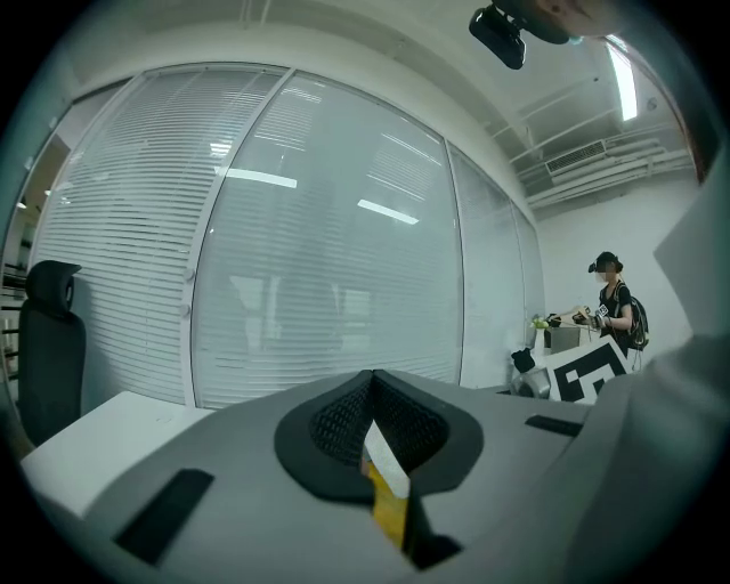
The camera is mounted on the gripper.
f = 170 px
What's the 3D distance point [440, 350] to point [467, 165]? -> Looks like 133.6cm.
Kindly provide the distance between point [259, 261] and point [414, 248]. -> Best guess: 57.3cm.
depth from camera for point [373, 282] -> Estimated at 59.8cm.
